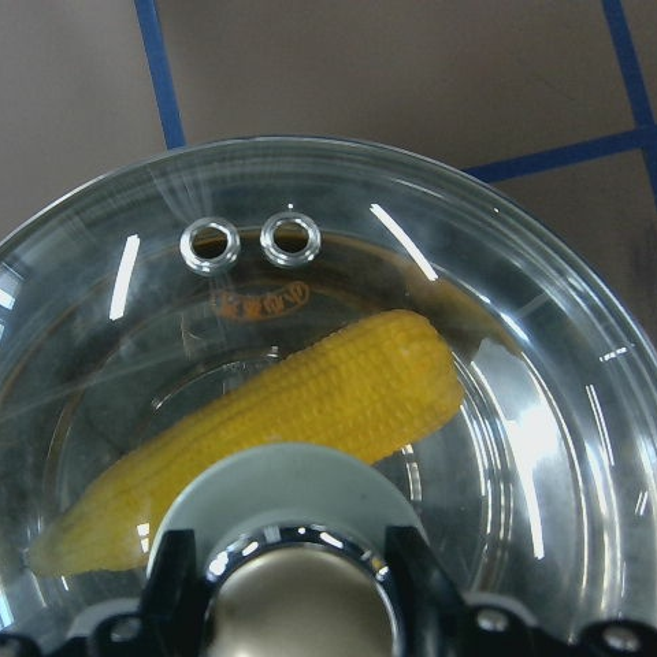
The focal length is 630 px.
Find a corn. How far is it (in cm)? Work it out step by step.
Location: (367, 390)
Opposite edges: (30, 565), (448, 348)
Apparent span = √((448 − 30)² + (565 − 348)²) = 471 px
Physical span ≈ 17.0 cm
Distance = focal length × physical span ÷ apparent span = 630 × 17.0 ÷ 471 = 22.7 cm
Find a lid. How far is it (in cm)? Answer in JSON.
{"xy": [197, 266], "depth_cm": 23.4}
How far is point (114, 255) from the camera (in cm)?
21.4
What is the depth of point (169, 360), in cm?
26.4
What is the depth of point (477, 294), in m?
0.213
